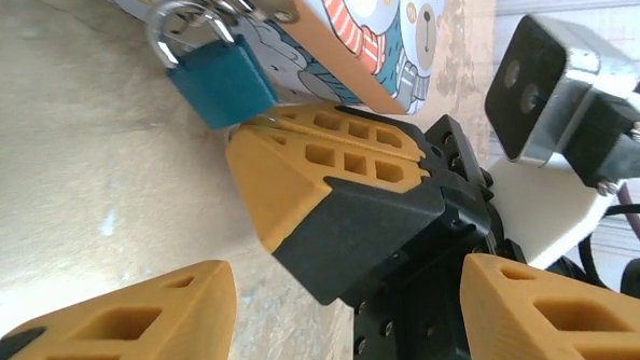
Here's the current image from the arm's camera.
**To move the blue padlock at (221, 79) away from the middle of the image, do I slide it right or left? Answer in JSON.**
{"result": "left"}

**With 12 o'clock as straight ahead, which is closer to the direction of the blue padlock at (221, 79) for a viewer at the camera looking where it looks: 9 o'clock or 3 o'clock? Answer in JSON.**
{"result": "9 o'clock"}

